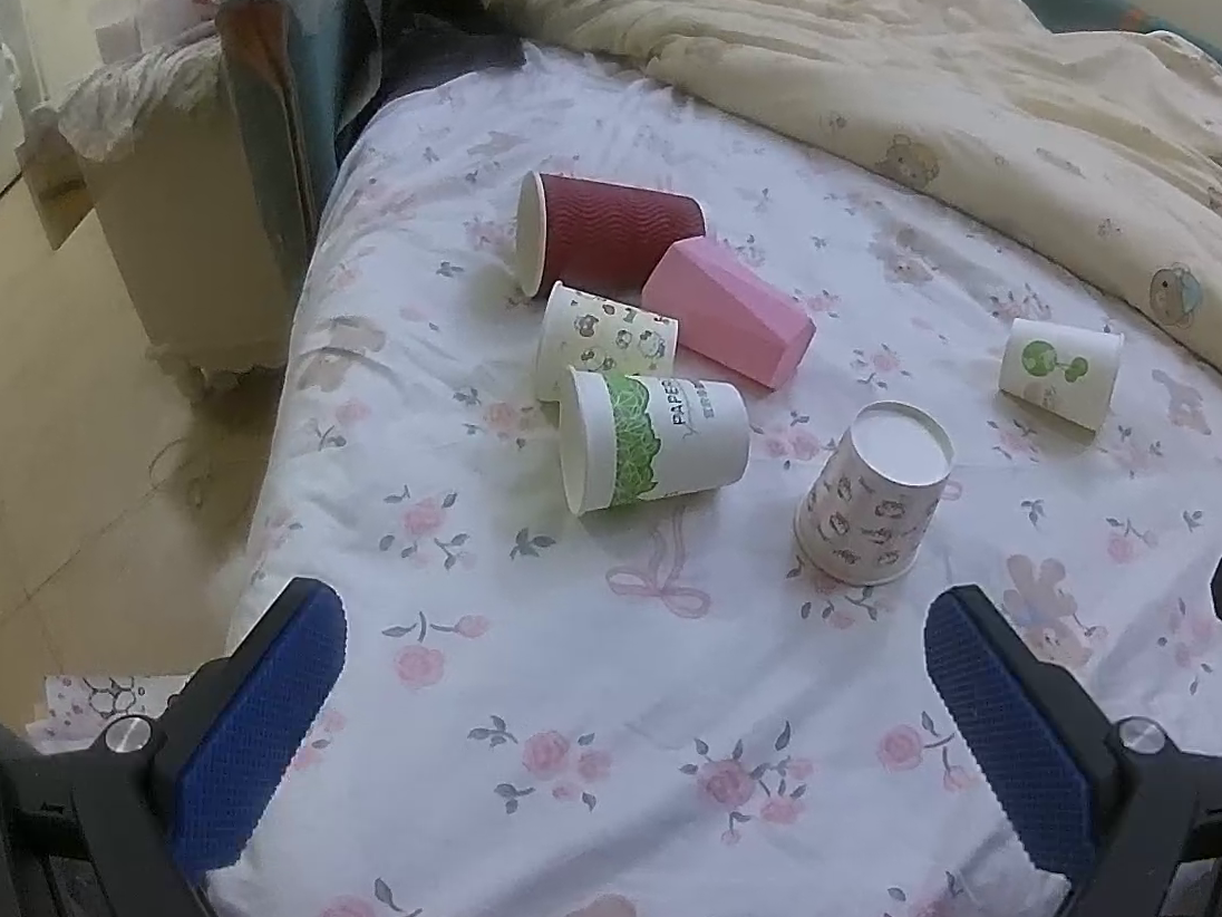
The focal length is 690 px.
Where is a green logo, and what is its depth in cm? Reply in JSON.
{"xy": [638, 443], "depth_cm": 30.1}
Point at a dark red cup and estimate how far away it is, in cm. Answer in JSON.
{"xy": [594, 237], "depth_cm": 42.5}
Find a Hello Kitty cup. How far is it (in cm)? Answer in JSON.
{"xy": [866, 509], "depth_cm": 29.2}
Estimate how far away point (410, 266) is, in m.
0.46
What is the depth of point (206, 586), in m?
0.77
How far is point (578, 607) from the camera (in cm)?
29.0
